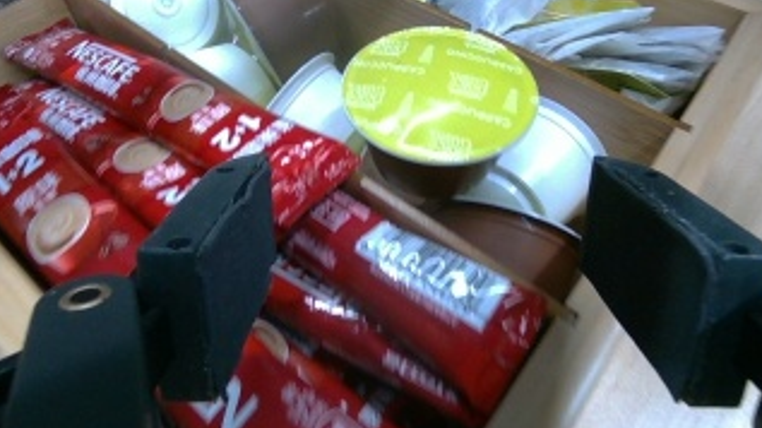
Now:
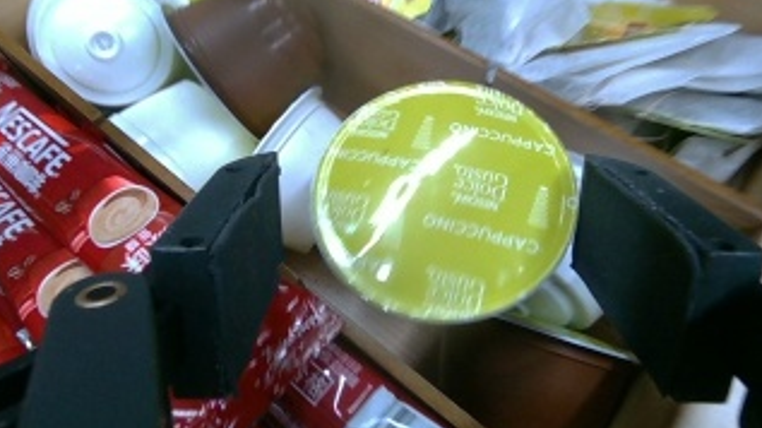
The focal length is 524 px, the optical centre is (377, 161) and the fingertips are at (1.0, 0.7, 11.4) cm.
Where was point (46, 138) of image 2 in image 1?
[118, 59]
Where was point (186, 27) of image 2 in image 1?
out of view
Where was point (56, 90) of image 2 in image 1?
[128, 27]
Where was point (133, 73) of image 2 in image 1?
[187, 29]
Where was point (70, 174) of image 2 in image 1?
[141, 79]
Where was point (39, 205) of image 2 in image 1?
[117, 102]
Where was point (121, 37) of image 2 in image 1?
[180, 0]
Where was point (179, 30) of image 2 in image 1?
out of view
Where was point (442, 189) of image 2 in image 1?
[440, 85]
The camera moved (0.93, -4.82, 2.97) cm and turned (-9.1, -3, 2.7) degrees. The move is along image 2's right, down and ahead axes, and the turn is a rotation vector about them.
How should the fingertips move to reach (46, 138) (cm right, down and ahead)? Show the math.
Same point in image 1: (118, 59)
Lens distortion: small
With the camera's turn undone = (118, 59) rotated by (9.1, 3, -2.7) degrees = (135, -15)
Disparity in y = -15 - 138 = -153 px
Pixels from centre = -15 - 161 = -176 px
Depth = (focal length * move down - pixels from centre * move ahead) / disparity = (524 * (-4.82) - (-176) * 2.97) / (-153) = (-2525.68 - (-522.72)) / (-153) = -2002.96 / (-153) = 13.1 cm
Right of the camera = (x - centre x) * depth / focal length = (46 - 377) * 13.1 / 524 = -8.3 cm
Down from the camera = (y - centre y) * depth / focal length = (138 - 161) * 13.1 / 524 = -0.6 cm
Offset = (right, down, depth) - fingertips = (-8.3, -0.6, 13.1) - (1.0, 0.7, 11.4) = (-9.3, -1.3, 1.7) cm
Would closing now pinch that exact spot? no
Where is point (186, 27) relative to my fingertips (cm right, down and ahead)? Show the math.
Same point in image 1: out of view, so can't triangulate
Estimated depth ≈ 13.9 cm
Right of the camera = (x - centre x) * depth / focal length = (186 - 377) * 13.9 / 524 = -5.1 cm
Down from the camera = (y - centre y) * depth / focal length = (27 - 161) * 13.9 / 524 = -3.6 cm
Offset = (right, down, depth) - fingertips = (-5.1, -3.6, 13.9) - (1.0, 0.7, 11.4) = (-6.1, -4.3, 2.5) cm
Would closing now pinch that exact spot? no
